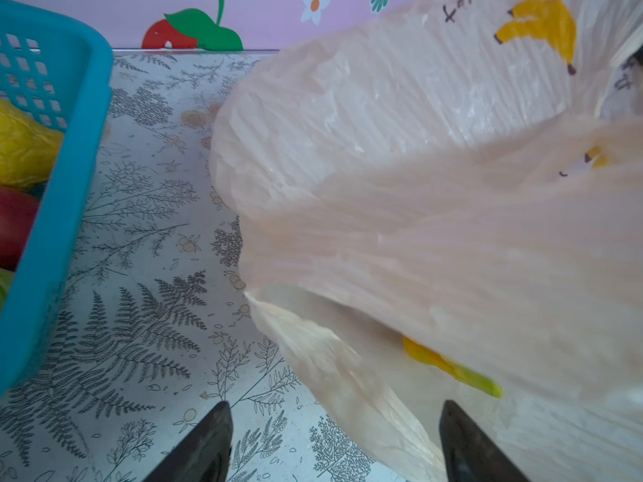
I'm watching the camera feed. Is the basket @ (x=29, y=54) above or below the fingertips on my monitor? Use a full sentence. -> The basket @ (x=29, y=54) appears above the fingertips in the image.
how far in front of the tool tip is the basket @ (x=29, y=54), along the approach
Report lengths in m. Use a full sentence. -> To be level with the basket @ (x=29, y=54), the gripper must still advance 0.194m.
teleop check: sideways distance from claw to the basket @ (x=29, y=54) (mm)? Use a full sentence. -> The TCP must translate sideways to align with the basket @ (x=29, y=54), by 231mm to the left.
